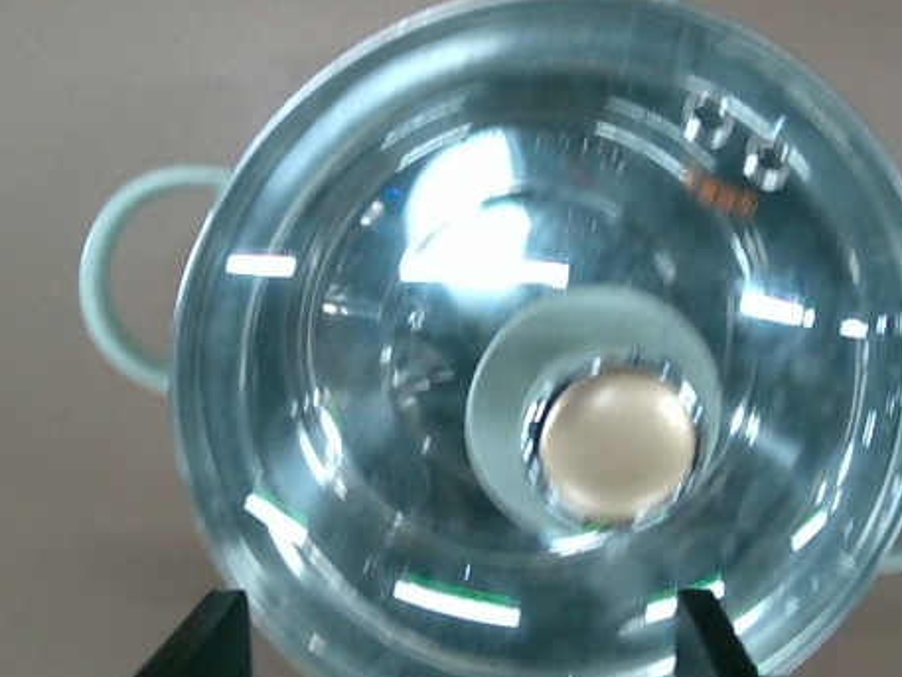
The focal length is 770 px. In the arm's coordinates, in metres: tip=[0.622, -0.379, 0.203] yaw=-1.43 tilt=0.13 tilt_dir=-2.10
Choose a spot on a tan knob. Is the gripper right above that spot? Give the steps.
Tan knob: at (616, 451)
Where the gripper would land: (446, 375)
Gap right in the picture ≈ 0.039 m
Gap up in the picture ≈ 0.026 m (measured parallel to the ground, though from here the point appears below the landing spot)
Picture right, in the arm's axes = (cos(yaw), sin(yaw)) = (cos(-1.43), sin(-1.43)) = (0.140, -0.990)
Picture up, in the arm's axes = (-sin(yaw), cos(yaw)) = (0.990, 0.140)
Move = gap right · picture right + gap up · picture up = 0.039 · (0.140, -0.990) + 0.026 · (0.990, 0.140) = (0.031, -0.035) m
New position = tip + move = (0.622, -0.379) + (0.031, -0.035) = (0.653, -0.414) m
Distance to move = √(0.031² + (-0.035)²) = 0.047 m
Lined up (within 0.02 m)? 0.047 ≥ 0.02, so no
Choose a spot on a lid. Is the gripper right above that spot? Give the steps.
Lid: at (559, 312)
Where the gripper would land: (446, 375)
Gap right in the picture ≈ 0.030 m
Gap up in the picture ≈ 0.054 m
Picture right, in the arm's axes = (cos(yaw), sin(yaw)) = (cos(-1.43), sin(-1.43)) = (0.140, -0.990)
Picture up, in the arm's axes = (-sin(yaw), cos(yaw)) = (0.990, 0.140)
Move = gap right · picture right + gap up · picture up = 0.030 · (0.140, -0.990) + 0.054 · (0.990, 0.140) = (0.058, -0.022) m
New position = tip + move = (0.622, -0.379) + (0.058, -0.022) = (0.680, -0.401) m
Distance to move = √(0.058² + (-0.022)²) = 0.062 m
Lined up (within 0.02 m)? 0.062 ≥ 0.02, so no
